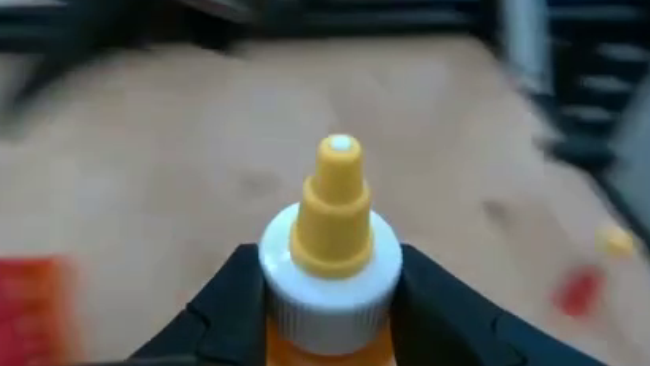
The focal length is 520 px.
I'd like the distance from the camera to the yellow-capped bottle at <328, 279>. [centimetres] 9.0 cm
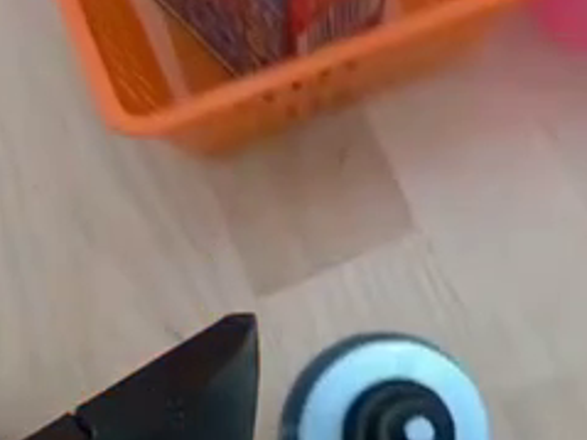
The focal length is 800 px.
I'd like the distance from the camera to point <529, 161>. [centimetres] 22.0 cm
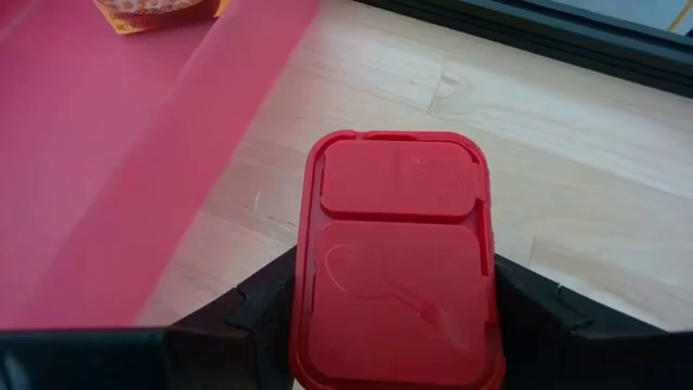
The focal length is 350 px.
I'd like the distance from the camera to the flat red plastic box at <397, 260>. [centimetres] 8.2 cm
